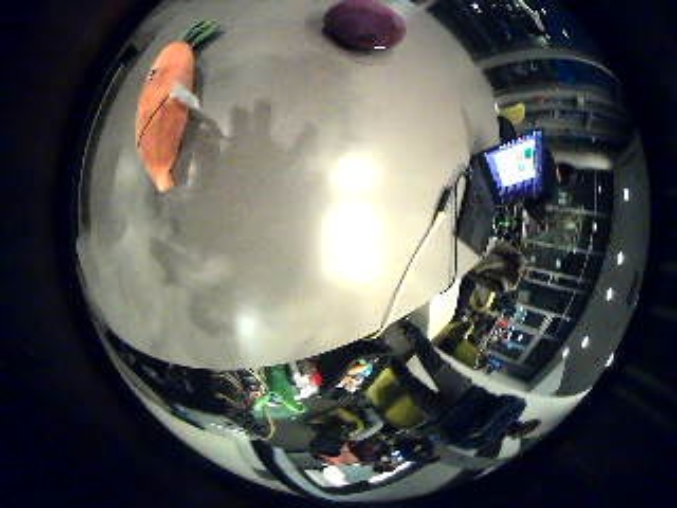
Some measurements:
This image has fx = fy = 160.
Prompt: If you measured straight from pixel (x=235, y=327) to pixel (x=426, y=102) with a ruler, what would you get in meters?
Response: Around 0.489 m.

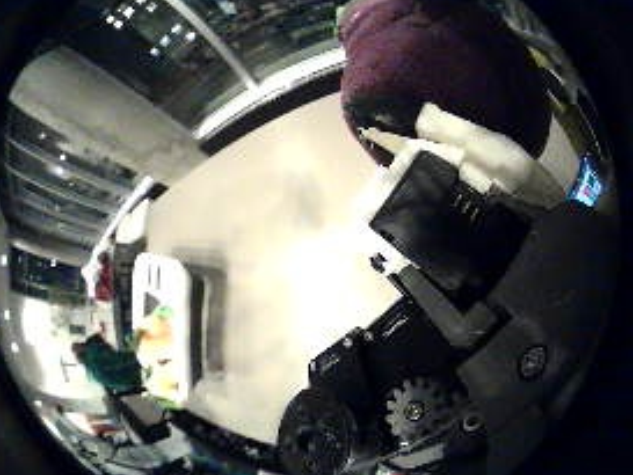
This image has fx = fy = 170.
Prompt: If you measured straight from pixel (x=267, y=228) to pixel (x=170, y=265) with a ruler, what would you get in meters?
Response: Around 0.248 m.

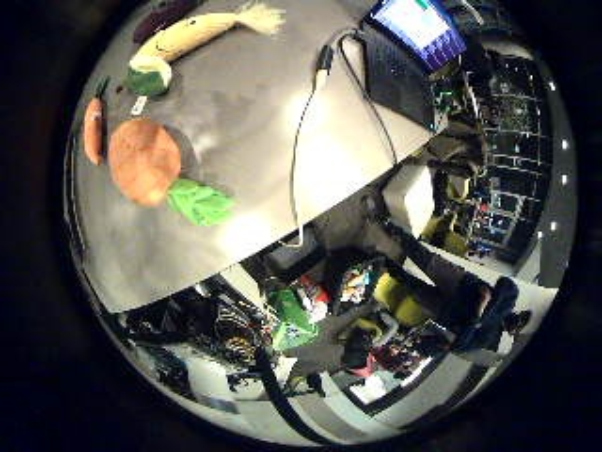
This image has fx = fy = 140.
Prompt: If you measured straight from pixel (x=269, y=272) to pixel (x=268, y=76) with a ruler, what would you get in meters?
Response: Around 1.092 m.

